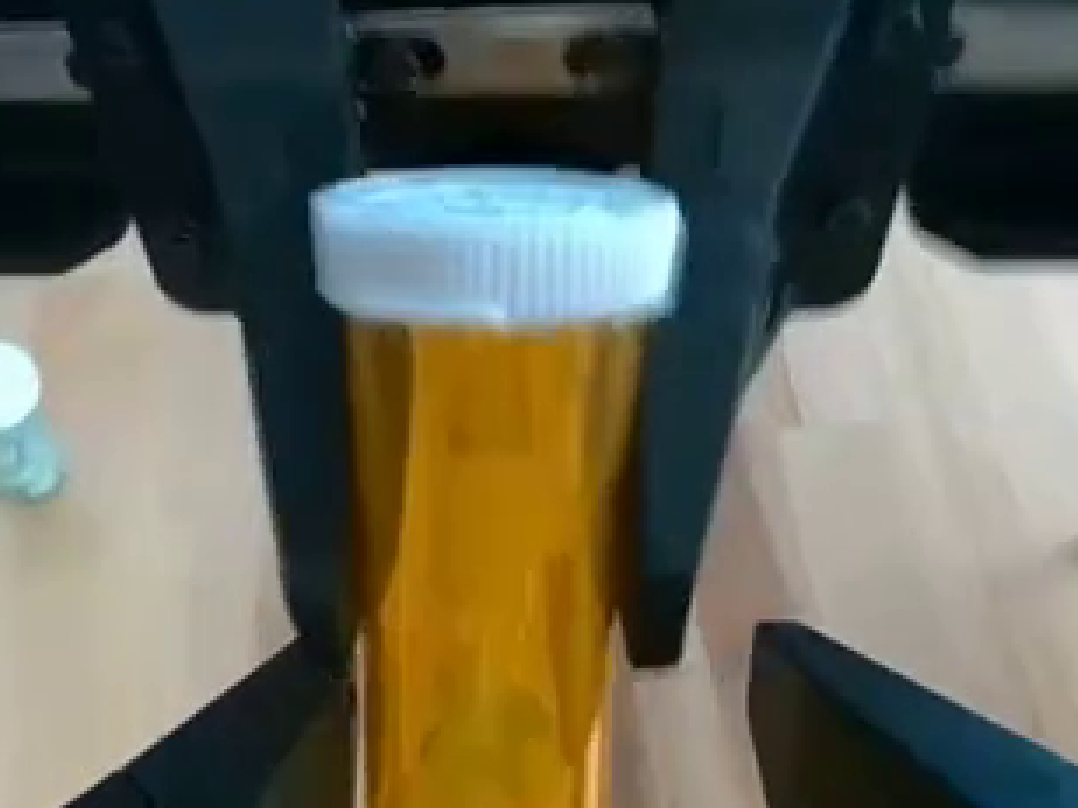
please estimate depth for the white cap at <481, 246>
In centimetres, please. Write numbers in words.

eight centimetres

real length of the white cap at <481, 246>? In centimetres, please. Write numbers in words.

three centimetres

